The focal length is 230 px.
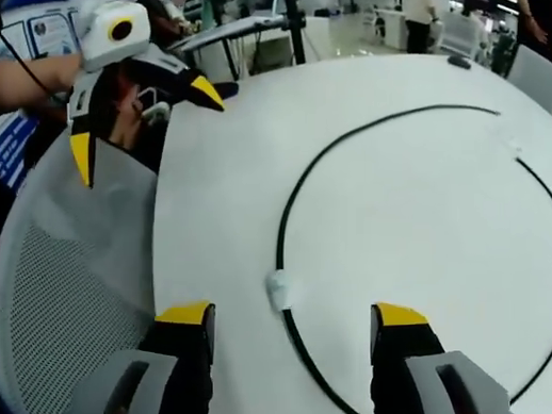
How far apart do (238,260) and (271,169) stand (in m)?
0.123

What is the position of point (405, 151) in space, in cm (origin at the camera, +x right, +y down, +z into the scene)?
(17.3, -7.3, 25.9)

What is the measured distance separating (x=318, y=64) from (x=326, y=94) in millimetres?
208

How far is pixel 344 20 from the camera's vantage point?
3.615 m

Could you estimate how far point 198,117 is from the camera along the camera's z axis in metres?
0.415

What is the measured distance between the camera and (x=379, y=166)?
25.0cm

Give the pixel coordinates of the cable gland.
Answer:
(281, 287)

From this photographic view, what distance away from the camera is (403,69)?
450mm

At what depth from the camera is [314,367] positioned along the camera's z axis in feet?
0.440

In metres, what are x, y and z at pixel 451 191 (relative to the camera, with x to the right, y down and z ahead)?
(0.207, -0.017, 0.207)

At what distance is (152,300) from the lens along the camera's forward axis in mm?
218

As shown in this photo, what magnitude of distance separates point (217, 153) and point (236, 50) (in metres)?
1.508

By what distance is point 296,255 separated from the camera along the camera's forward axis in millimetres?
201

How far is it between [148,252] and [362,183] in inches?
10.86

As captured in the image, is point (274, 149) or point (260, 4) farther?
point (260, 4)

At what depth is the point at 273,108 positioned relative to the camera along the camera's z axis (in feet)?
1.242

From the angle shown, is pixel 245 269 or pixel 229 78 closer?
pixel 245 269
